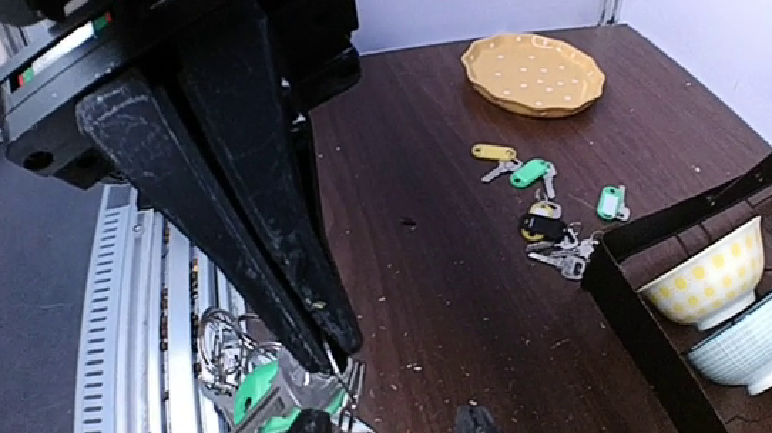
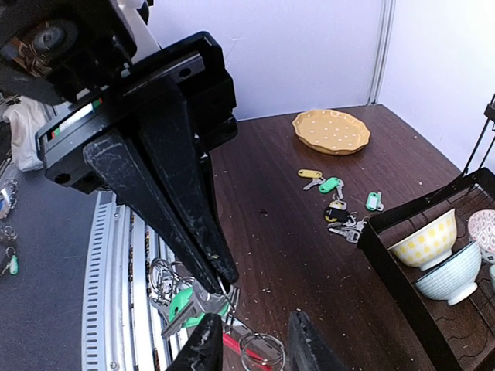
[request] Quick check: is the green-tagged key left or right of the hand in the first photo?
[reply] Right.
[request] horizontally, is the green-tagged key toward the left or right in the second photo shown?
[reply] Right.
